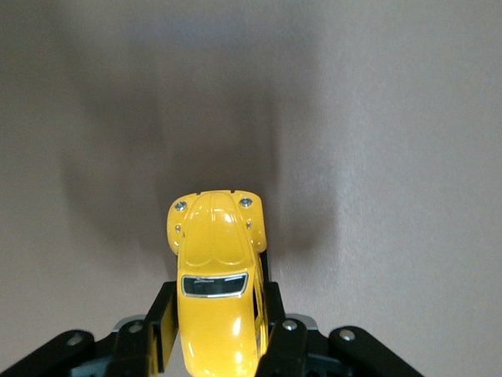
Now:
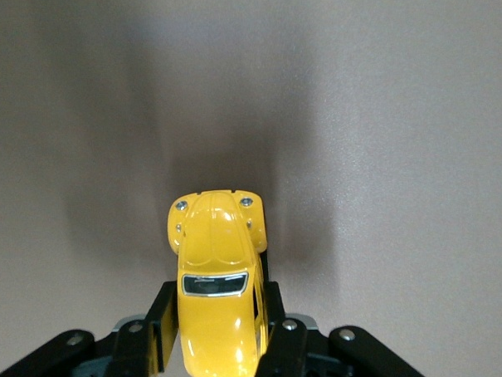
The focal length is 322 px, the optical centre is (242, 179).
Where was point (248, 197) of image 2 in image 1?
moved
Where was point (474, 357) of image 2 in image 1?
out of view
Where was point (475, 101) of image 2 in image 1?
out of view
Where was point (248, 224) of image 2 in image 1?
moved
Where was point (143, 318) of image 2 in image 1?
on the gripper
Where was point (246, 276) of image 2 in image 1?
moved
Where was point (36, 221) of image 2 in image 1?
out of view
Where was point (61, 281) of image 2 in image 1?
out of view
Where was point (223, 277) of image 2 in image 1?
moved
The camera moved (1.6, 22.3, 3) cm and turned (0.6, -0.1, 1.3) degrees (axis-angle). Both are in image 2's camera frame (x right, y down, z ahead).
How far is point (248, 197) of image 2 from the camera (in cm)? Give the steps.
Match in image 1: it moved, so can't triangulate
Estimated depth ≈ 14.4 cm
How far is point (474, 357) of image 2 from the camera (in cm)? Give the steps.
Match in image 1: out of view, so can't triangulate
Estimated depth ≈ 16.2 cm
